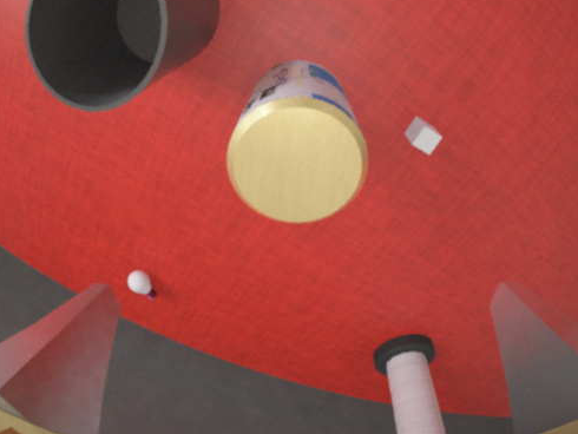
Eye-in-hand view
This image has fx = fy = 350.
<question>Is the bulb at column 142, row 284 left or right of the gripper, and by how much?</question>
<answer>left by 0.180 m</answer>
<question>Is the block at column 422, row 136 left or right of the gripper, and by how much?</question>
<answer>right by 0.093 m</answer>
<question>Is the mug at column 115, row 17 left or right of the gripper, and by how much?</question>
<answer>left by 0.147 m</answer>
